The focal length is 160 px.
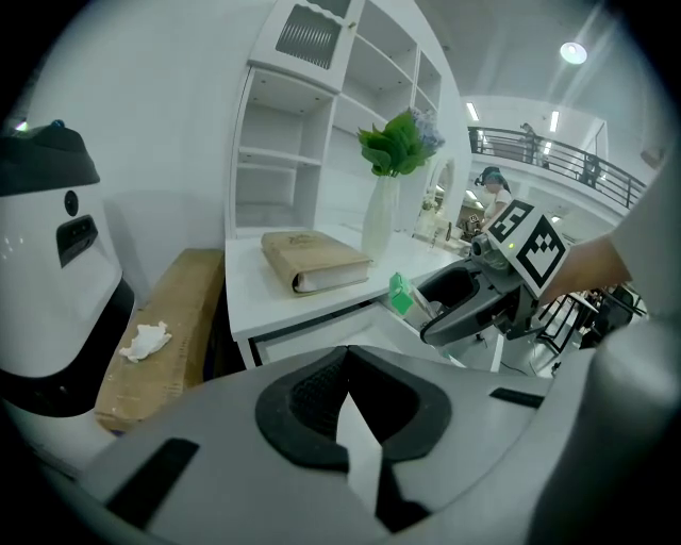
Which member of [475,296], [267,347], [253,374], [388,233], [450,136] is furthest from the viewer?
[450,136]

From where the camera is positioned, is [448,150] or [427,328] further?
[448,150]

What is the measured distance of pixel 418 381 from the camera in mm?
61

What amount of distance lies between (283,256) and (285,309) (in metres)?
0.092

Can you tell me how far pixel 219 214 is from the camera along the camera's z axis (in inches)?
20.87

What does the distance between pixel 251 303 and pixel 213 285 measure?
270 mm

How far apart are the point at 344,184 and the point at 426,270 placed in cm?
64.3

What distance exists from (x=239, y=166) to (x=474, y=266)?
765 millimetres

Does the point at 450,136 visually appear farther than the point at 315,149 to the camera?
Yes

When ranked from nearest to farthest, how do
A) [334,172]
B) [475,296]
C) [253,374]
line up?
[253,374] < [475,296] < [334,172]

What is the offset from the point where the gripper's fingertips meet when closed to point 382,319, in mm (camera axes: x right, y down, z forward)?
(109, 88, 340)

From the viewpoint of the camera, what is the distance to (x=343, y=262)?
0.264 meters

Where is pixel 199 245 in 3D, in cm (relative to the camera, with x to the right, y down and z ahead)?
(-58.1, -10.6, 52.4)

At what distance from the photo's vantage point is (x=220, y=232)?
1.841 feet

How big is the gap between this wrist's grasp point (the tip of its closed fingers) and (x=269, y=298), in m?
0.156

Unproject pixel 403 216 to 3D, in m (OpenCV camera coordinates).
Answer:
(0.415, -0.370, 1.014)

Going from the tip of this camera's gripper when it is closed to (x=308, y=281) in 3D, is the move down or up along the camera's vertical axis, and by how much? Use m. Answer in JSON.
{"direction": "up", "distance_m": 0.038}

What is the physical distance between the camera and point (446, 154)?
1268mm

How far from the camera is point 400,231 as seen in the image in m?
1.028

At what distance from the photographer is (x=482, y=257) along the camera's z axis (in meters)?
0.162

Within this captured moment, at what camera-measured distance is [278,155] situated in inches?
14.78

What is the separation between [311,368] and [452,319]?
146mm

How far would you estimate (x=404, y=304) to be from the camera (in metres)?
0.171

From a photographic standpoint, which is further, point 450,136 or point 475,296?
point 450,136

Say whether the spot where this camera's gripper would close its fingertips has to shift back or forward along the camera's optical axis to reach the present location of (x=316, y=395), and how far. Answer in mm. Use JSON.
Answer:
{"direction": "back", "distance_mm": 39}

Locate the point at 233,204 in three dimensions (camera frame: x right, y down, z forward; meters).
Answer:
(-0.305, -0.187, 0.383)
